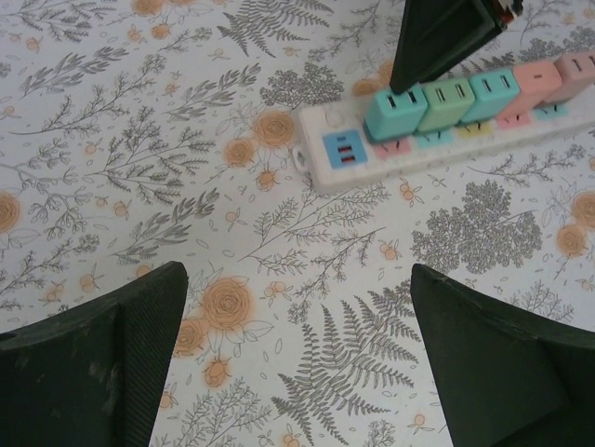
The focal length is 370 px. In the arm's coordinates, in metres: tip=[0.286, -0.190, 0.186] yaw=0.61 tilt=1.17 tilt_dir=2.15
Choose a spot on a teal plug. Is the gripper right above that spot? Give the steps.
Teal plug: pixel (393, 116)
Where the gripper would land: (284, 305)
Offset right in the picture ≈ 0.083 m
Offset up in the picture ≈ 0.141 m
Picture right, in the arm's axes = (cos(yaw), sin(yaw)) = (cos(0.61), sin(0.61)) = (0.820, 0.573)
Picture up, in the arm's axes = (-sin(yaw), cos(yaw)) = (-0.573, 0.820)
Move = offset right × picture right + offset up × picture up = 0.083 × (0.820, 0.573) + 0.141 × (-0.573, 0.820) = (-0.013, 0.163) m
New position = tip + move = (0.286, -0.190) + (-0.013, 0.163) = (0.273, -0.027) m
Distance to move = √((-0.013)² + 0.163²) = 0.164 m
Lined up (within 0.02 m)? 0.164 ≥ 0.02, so no
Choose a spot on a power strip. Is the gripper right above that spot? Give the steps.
Power strip: pixel (333, 123)
Where the gripper would land: (284, 305)
Offset right in the picture ≈ 0.042 m
Offset up in the picture ≈ 0.163 m
Picture right, in the arm's axes = (cos(yaw), sin(yaw)) = (cos(0.61), sin(0.61)) = (0.820, 0.573)
Picture up, in the arm's axes = (-sin(yaw), cos(yaw)) = (-0.573, 0.820)
Move = offset right × picture right + offset up × picture up = 0.042 × (0.820, 0.573) + 0.163 × (-0.573, 0.820) = (-0.059, 0.158) m
New position = tip + move = (0.286, -0.190) + (-0.059, 0.158) = (0.227, -0.032) m
Distance to move = √((-0.059)² + 0.158²) = 0.169 m
Lined up (within 0.02 m)? 0.169 ≥ 0.02, so no
